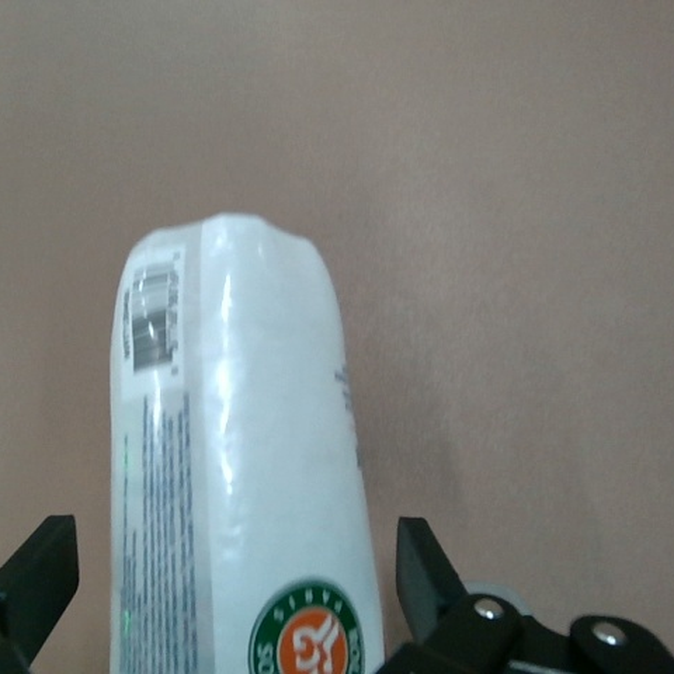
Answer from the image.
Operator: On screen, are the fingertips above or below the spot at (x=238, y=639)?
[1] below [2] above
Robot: 2
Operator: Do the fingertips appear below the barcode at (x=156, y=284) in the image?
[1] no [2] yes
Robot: 2
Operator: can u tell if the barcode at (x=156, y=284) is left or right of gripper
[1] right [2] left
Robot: 2
